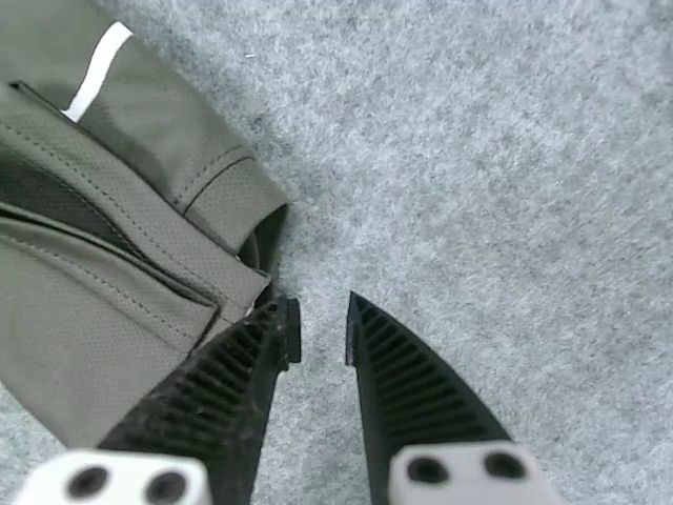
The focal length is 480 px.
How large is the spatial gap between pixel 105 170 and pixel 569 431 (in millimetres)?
219

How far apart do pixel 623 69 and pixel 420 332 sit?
0.120 metres

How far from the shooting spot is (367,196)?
17.6 centimetres

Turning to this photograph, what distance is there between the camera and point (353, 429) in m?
0.214

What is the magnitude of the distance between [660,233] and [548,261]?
4.3cm

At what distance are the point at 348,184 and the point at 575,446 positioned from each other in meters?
0.163

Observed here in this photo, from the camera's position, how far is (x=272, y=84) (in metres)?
0.162

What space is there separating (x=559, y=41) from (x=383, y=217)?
0.082 metres

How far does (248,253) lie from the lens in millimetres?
170

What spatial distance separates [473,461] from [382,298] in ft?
0.385

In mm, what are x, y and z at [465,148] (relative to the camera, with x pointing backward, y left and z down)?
(-171, -48, -35)

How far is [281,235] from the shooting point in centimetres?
18.2

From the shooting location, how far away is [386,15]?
0.155 metres

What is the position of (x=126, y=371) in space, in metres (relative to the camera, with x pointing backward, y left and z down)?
(-0.163, 0.069, 0.042)

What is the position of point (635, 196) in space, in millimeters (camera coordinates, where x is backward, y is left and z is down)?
(-178, -114, -19)

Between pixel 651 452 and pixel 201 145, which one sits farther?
pixel 651 452

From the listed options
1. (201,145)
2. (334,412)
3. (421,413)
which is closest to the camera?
(421,413)

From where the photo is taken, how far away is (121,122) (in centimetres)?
15.3

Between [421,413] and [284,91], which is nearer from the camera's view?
[421,413]

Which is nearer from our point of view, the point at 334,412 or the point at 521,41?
the point at 521,41

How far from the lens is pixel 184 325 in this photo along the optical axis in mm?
159

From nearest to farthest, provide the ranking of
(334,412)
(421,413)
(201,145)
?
(421,413) → (201,145) → (334,412)

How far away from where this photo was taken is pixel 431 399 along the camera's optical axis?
9.2cm
